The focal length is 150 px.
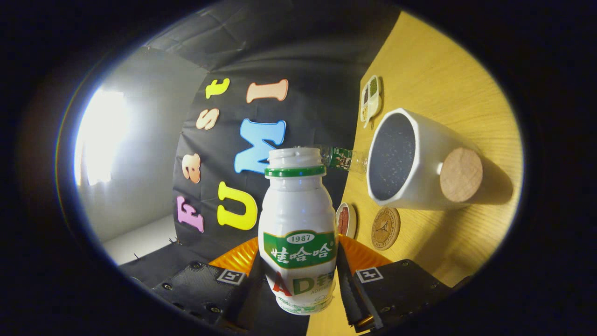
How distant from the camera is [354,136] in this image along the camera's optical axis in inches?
29.36

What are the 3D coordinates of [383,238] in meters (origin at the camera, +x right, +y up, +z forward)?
(0.121, -0.112, 0.191)

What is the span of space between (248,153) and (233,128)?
23.8 cm

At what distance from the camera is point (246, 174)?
33.72 inches

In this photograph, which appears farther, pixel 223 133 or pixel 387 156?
pixel 223 133

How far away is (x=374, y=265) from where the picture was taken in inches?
2.93

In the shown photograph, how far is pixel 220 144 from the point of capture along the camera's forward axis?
0.893 meters

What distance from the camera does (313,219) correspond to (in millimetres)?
89

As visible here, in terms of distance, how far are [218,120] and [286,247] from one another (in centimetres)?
111.1

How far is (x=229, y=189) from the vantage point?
87.8 cm

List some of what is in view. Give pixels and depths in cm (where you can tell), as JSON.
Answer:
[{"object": "cup", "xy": [410, 161]}, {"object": "small dish", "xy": [346, 220]}, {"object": "desk", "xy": [443, 70]}, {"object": "coaster", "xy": [385, 228], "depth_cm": 19.4}, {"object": "bottle", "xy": [298, 228], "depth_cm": 8.5}]

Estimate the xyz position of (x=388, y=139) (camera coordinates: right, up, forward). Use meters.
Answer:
(0.074, 0.034, 0.116)

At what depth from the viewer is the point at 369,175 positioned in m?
0.124

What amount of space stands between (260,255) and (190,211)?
4.063 ft

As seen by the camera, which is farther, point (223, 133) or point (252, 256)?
point (223, 133)

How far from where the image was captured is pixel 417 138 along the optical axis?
6.9 centimetres

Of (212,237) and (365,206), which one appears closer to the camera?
(365,206)

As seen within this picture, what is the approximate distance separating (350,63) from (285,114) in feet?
1.826
